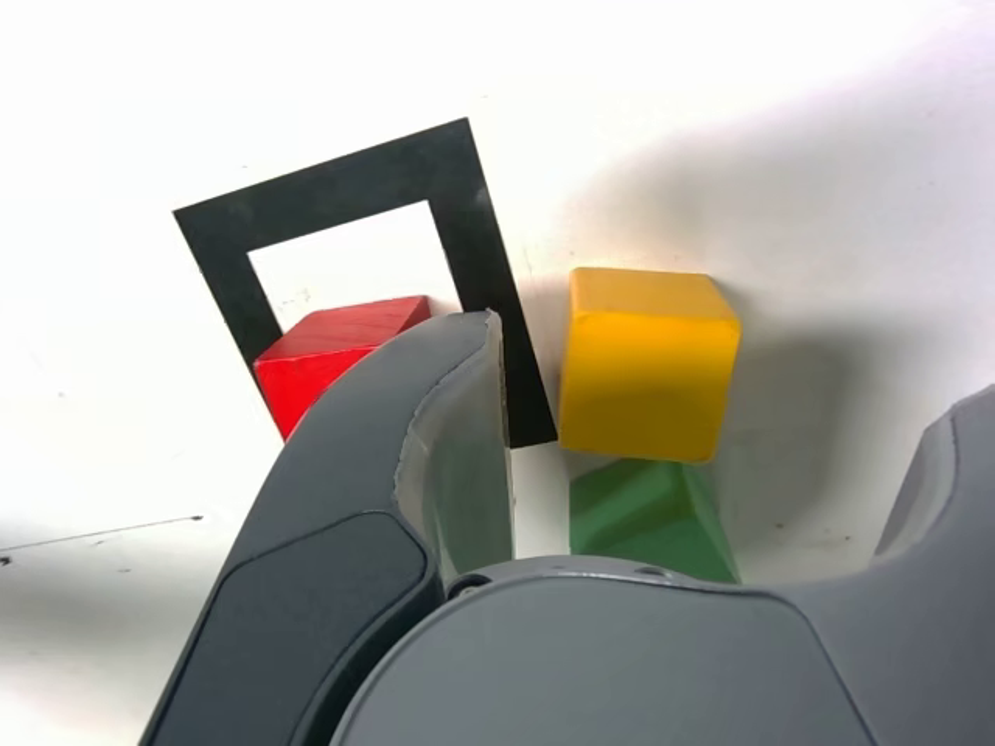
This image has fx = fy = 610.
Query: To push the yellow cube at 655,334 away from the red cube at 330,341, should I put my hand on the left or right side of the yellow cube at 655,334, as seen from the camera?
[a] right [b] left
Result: [b] left
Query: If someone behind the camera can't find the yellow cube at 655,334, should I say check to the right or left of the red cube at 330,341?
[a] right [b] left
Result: [a] right
